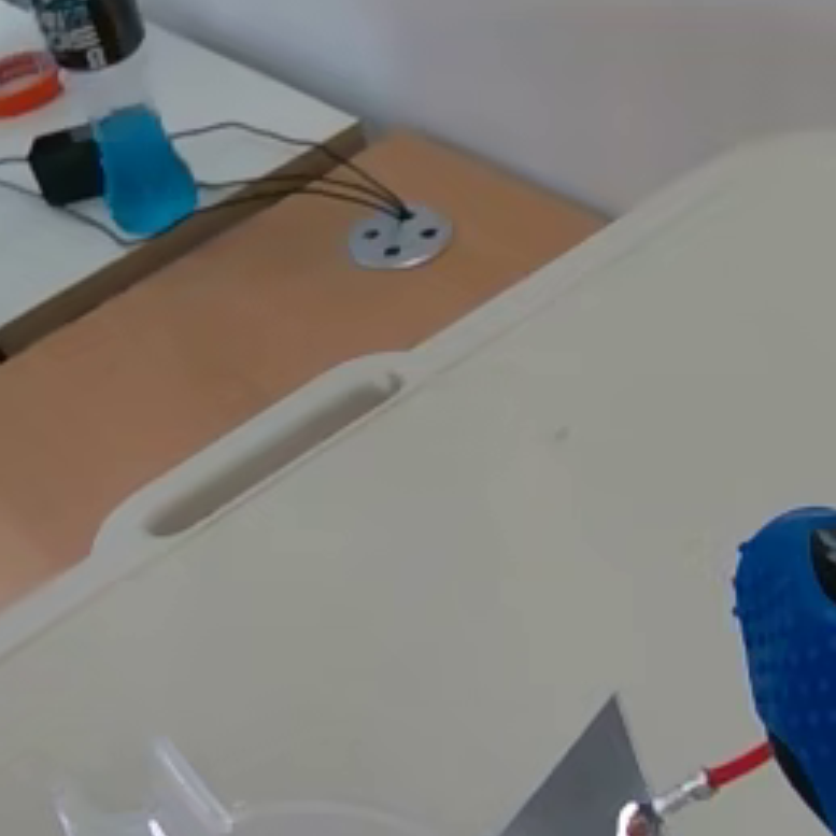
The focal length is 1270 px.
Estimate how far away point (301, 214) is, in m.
0.953
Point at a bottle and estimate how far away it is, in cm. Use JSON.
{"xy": [88, 20], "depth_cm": 83.9}
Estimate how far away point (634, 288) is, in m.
0.452
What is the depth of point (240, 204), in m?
0.967
